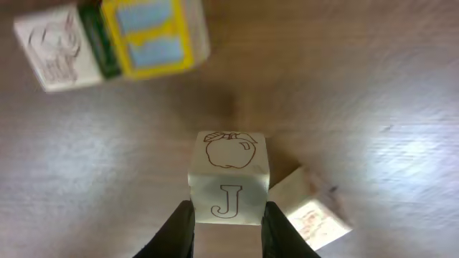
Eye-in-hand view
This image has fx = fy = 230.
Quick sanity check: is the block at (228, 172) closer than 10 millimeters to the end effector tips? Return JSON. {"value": false}
